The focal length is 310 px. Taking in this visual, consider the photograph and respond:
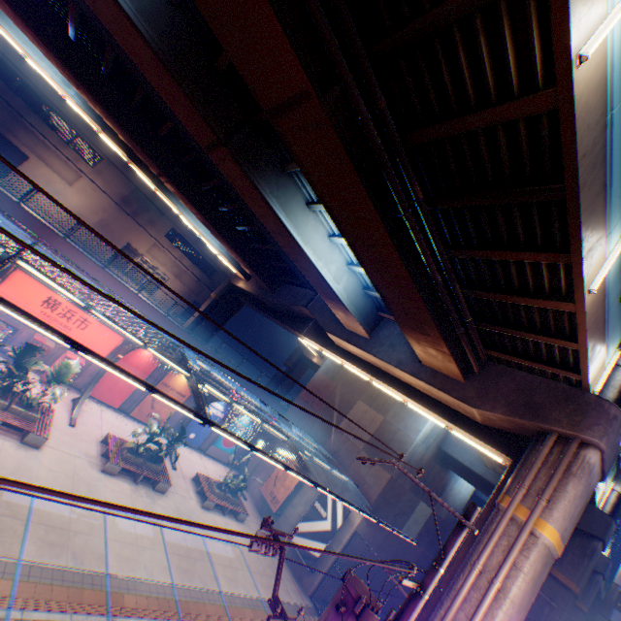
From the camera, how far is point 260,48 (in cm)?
609

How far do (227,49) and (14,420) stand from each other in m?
16.3

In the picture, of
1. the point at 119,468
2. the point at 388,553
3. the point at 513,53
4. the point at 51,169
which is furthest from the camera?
the point at 51,169

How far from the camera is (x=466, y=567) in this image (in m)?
9.48

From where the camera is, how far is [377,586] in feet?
81.5

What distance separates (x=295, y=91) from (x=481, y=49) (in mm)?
3384

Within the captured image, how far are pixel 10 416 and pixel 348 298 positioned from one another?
15711 millimetres

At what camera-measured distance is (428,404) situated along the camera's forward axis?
1416 cm

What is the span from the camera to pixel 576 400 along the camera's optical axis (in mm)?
10055

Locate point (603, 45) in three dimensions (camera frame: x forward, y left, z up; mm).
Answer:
(4828, -4549, 4127)

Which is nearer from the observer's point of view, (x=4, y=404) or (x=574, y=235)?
(x=574, y=235)

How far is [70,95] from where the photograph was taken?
19938 mm

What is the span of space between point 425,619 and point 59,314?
2259 centimetres

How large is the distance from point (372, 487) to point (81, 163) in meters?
41.8

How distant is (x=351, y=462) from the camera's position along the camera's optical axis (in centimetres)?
2370

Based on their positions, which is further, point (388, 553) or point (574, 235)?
point (388, 553)

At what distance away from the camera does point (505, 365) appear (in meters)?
12.6

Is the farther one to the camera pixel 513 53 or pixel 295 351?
pixel 295 351

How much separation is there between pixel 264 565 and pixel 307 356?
2294cm

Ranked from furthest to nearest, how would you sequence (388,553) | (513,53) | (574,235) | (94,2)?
(388,553) > (94,2) > (574,235) > (513,53)

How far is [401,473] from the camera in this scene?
22344 mm

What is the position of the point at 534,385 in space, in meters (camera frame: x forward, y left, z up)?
(10.99, -7.92, -2.66)

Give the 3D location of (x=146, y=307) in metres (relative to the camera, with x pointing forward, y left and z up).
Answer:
(21.25, 11.26, 0.23)
